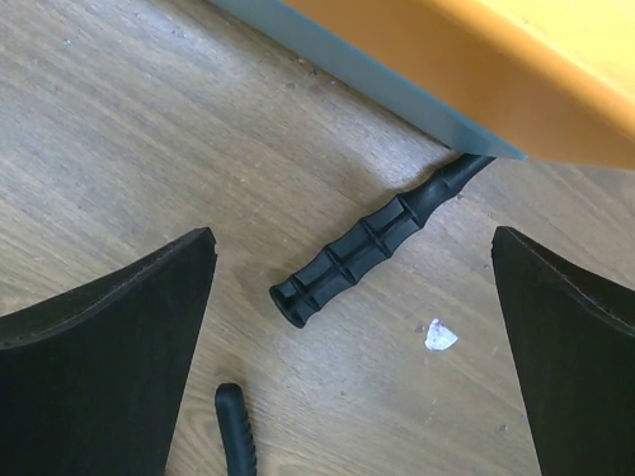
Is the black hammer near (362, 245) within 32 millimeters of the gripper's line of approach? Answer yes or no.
No
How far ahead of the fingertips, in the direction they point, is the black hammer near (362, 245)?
41 millimeters
